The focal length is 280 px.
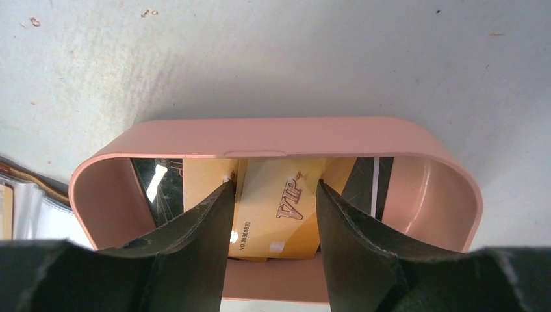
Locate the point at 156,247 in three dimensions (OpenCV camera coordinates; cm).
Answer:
(-2.9, 2.2, 6.7)

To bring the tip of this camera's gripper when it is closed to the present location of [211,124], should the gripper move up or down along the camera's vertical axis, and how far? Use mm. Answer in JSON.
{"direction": "up", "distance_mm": 32}

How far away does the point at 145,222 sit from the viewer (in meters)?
0.176

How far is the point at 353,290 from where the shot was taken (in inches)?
3.03

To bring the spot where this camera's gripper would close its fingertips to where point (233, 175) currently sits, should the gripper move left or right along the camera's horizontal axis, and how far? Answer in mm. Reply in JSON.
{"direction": "left", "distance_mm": 22}

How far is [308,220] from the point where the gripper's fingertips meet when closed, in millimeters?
31

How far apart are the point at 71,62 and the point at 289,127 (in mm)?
118

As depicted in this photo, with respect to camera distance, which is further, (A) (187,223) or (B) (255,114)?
(B) (255,114)

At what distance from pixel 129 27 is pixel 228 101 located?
0.186 feet

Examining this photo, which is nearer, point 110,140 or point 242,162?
point 242,162

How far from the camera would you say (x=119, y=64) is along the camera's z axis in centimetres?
14.1

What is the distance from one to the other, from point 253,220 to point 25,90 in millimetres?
145

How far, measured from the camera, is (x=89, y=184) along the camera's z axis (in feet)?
0.448

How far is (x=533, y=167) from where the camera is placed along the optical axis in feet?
0.498

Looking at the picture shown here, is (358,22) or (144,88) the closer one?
(358,22)

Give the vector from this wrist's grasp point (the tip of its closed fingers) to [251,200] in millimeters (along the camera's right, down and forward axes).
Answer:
(-13, 7, 4)

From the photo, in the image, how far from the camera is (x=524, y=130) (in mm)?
141

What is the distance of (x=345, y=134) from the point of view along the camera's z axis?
4.73 inches

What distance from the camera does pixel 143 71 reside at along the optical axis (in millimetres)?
141

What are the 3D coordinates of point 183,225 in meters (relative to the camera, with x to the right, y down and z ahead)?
(-0.029, 0.022, 0.087)

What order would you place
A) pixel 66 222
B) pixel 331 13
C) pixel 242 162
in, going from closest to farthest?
1. pixel 331 13
2. pixel 242 162
3. pixel 66 222

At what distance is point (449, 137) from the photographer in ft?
0.481

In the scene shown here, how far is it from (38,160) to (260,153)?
162 millimetres

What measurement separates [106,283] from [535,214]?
22.1 centimetres

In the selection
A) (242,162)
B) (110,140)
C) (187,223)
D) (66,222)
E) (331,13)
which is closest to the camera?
(187,223)

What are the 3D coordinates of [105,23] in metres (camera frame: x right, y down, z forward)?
(-0.082, -0.063, 0.131)

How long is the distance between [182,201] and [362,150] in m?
0.117
